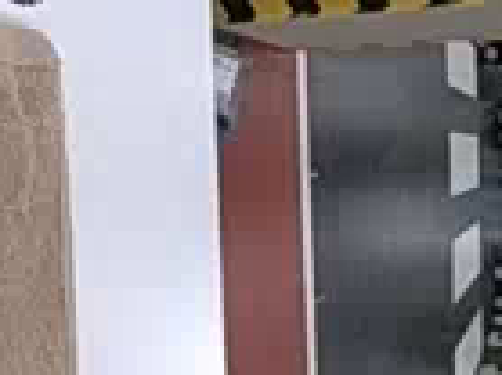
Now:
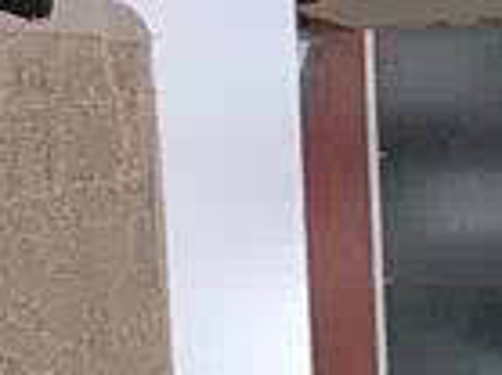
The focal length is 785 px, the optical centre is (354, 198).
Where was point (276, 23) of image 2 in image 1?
[190, 48]
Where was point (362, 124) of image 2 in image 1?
[294, 142]
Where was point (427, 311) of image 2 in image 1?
[359, 330]
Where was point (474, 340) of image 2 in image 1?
[403, 356]
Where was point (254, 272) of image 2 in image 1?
[166, 294]
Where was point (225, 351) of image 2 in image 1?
[135, 373]
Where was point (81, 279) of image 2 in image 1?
out of view
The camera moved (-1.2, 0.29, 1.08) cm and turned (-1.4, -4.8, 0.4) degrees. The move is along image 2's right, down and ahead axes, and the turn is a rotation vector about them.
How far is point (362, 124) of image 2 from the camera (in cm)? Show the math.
Same point in image 1: (294, 142)
Lens distortion: small
Without the rotation = (294, 142) rotated by (1.4, 4.8, -0.4) degrees = (359, 123)
Shift in x = 359 - 362 = -3 px, too small to triangulate
Depth ≈ 314.3 cm
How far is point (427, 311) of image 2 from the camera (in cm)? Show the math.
Same point in image 1: (359, 330)
Lens distortion: small
Without the rotation = (359, 330) rotated by (1.4, 4.8, -0.4) degrees = (426, 311)
Shift in x = 426 - 427 = -1 px, too small to triangulate
Depth ≈ 398.4 cm
